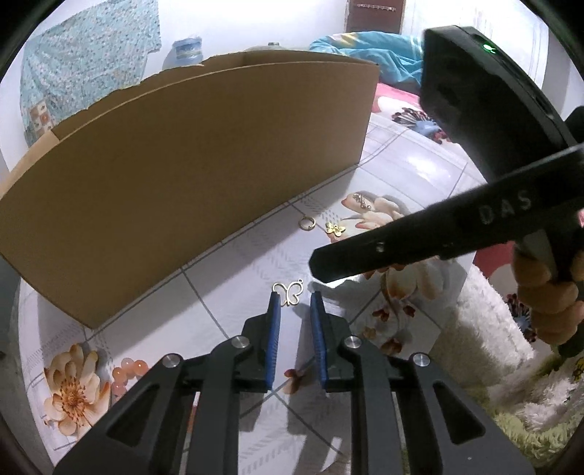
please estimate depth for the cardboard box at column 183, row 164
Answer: Around 96 mm
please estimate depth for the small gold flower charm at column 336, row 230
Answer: Around 168 mm
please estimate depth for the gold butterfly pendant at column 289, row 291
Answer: Around 136 mm
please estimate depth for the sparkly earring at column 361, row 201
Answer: Around 190 mm
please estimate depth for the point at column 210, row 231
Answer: Around 143 mm
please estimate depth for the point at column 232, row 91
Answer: Around 86 mm
